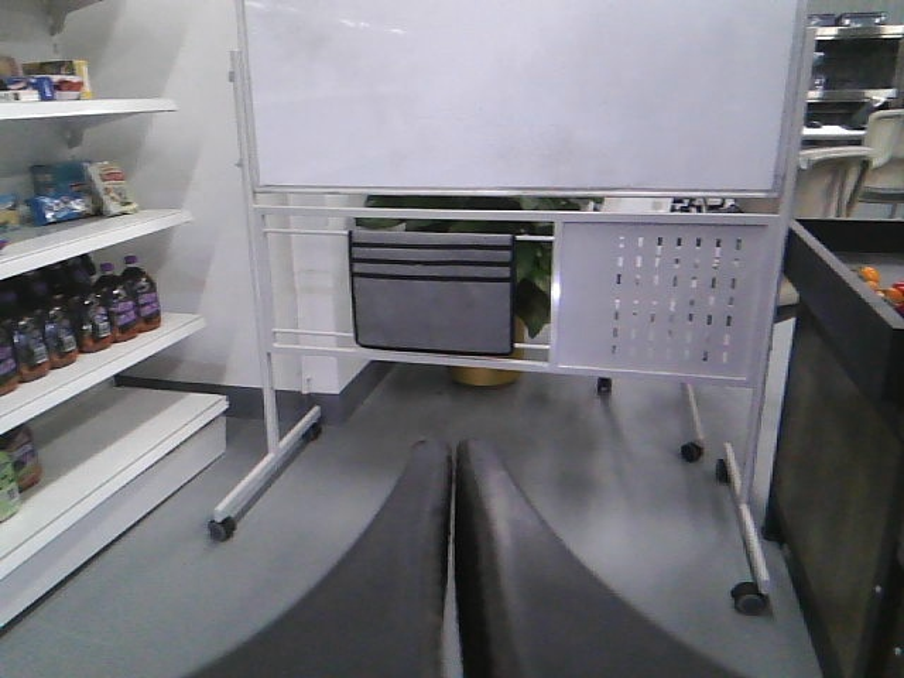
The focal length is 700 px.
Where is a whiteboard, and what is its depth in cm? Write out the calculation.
Location: (377, 95)
Endpoints: (247, 97), (794, 97)
Span in the image = 794 - 247 = 547 px
True span ~ 116.6 cm
Depth = focal length * true span / span in the image = 700 * 116.6 / 547 = 149.2 cm
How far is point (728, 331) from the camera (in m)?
1.530
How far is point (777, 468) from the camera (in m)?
1.600
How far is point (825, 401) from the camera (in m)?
1.281
